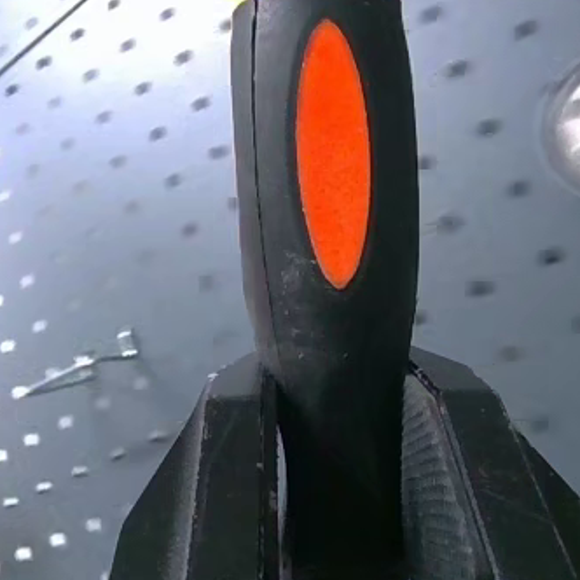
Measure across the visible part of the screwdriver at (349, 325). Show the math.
Real size ≈ 2.0 cm
Edge pixels: (255, 330), (410, 322)
Size in pixels = √((410 − 255)² + (330 − 322)²) = 155 px
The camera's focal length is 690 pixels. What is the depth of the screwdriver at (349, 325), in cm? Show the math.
Depth = focal length × real size ÷ size in pixels = 690 × 2.0 ÷ 155 = 8.9 cm
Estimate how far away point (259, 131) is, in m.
0.084
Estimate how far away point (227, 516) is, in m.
0.066
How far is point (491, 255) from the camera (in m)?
0.240
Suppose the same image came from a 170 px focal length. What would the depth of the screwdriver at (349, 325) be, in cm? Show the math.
Depth = focal length × real size ÷ size in pixels = 170 × 2.0 ÷ 155 = 2.2 cm
